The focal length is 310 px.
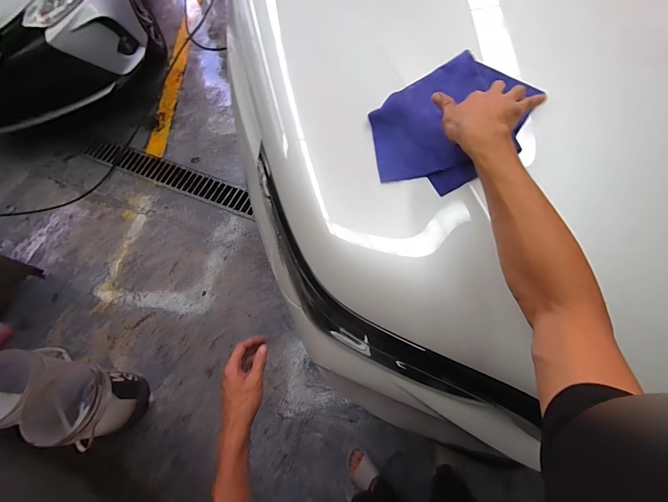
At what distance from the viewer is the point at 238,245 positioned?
191.5cm

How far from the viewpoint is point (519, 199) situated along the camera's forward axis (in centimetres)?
36.8

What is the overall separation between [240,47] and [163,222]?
1.50 m

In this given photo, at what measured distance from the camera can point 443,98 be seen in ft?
1.62

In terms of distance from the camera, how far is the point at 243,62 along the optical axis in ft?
2.51

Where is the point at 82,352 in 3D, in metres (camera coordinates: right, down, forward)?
(-1.435, 0.580, 1.745)

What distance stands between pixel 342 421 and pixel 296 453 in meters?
0.25

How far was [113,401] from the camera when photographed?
130.6cm

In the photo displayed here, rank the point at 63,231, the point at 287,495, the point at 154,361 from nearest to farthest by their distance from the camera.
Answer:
the point at 287,495, the point at 154,361, the point at 63,231

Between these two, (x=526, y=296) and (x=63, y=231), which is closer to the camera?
(x=526, y=296)

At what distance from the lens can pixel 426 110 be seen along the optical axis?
54.7 cm

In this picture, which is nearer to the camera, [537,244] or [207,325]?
[537,244]

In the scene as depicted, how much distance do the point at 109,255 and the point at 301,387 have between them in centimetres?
157.8

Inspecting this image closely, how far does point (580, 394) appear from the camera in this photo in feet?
0.77

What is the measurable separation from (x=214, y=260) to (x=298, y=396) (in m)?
0.95

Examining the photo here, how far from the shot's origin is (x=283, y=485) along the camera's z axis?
1351mm

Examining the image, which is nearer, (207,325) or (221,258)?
(207,325)

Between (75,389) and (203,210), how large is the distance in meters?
1.16

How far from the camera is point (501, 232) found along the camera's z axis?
1.254 ft

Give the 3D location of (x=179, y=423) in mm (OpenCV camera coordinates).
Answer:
(-766, 854, 1518)

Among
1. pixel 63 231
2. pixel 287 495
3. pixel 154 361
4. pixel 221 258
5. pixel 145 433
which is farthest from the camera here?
pixel 63 231

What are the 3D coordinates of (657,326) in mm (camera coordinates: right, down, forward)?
(1264, 293, 1197)

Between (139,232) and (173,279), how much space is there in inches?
22.35
